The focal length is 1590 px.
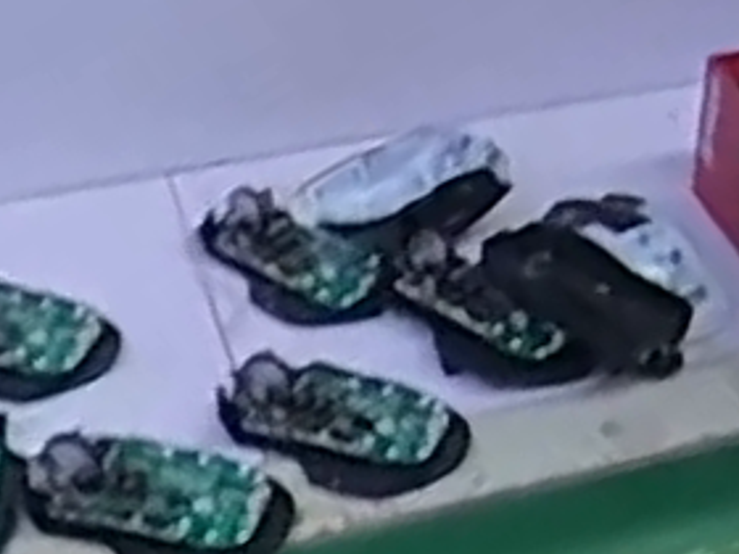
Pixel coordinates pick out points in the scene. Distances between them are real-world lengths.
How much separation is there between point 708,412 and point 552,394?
0.239 ft

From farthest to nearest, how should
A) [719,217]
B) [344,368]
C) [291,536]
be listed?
[719,217]
[344,368]
[291,536]

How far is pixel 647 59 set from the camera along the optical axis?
1.885 m

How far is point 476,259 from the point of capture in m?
0.812

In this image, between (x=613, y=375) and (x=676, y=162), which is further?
(x=676, y=162)

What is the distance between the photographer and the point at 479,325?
0.769m

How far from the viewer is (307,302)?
0.809m

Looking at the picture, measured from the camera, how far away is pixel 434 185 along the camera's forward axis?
84.7 cm

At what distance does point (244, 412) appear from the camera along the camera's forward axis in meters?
0.734

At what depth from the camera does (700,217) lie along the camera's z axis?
0.848 metres

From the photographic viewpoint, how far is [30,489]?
0.694m

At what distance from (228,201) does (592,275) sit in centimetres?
20.3

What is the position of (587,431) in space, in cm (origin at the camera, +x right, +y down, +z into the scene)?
(10.0, 7.1, 72.8)

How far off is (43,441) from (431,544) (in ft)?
0.591

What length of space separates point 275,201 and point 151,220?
0.066m

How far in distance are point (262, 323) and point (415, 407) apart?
0.108 m

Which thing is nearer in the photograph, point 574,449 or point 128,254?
point 574,449

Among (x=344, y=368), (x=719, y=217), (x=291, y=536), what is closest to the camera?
(x=291, y=536)

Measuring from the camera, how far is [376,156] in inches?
34.24

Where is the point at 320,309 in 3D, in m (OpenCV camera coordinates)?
(-0.024, 0.017, 0.807)

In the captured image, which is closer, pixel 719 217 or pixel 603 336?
pixel 603 336

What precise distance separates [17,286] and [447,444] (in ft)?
0.810

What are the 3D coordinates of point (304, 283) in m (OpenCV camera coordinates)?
(-0.033, 0.003, 0.816)
